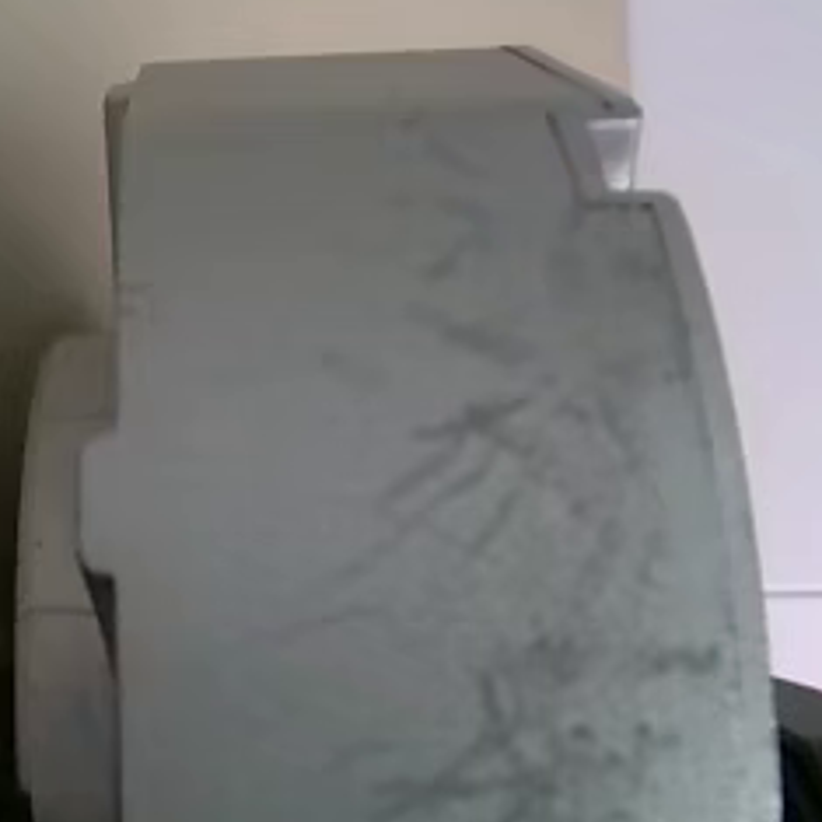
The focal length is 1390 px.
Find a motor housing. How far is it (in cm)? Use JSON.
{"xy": [417, 746], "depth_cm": 6.2}
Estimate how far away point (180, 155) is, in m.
0.076
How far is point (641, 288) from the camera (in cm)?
7.0
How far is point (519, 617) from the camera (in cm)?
6.4
